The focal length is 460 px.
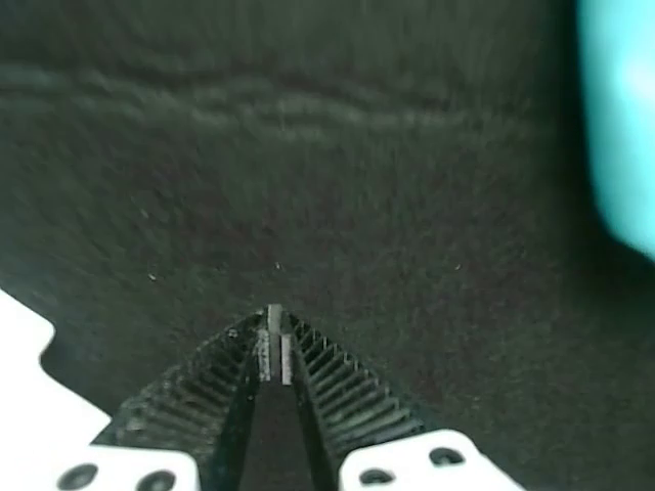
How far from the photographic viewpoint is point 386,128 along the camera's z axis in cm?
15.0

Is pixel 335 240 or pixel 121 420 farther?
pixel 335 240

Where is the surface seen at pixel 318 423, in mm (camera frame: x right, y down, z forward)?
(0, 33, 84)

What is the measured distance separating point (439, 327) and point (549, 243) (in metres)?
0.046

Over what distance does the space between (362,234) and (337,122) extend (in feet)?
0.122

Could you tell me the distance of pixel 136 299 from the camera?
0.153m

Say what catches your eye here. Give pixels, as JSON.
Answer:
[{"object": "light blue shirt", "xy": [624, 123]}]

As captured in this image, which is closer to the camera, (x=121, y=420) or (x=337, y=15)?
(x=121, y=420)

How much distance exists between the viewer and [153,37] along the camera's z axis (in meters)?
0.142

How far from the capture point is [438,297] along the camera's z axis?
0.158 meters

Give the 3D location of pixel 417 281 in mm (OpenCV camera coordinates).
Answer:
(34, 14, 157)

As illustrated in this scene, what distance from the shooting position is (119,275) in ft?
0.500

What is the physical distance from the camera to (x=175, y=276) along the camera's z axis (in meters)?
0.152

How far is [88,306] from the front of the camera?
15.4 centimetres

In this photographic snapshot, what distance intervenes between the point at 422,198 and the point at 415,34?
0.169 feet

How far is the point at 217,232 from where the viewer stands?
15.0 cm

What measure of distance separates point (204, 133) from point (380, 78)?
0.190 feet
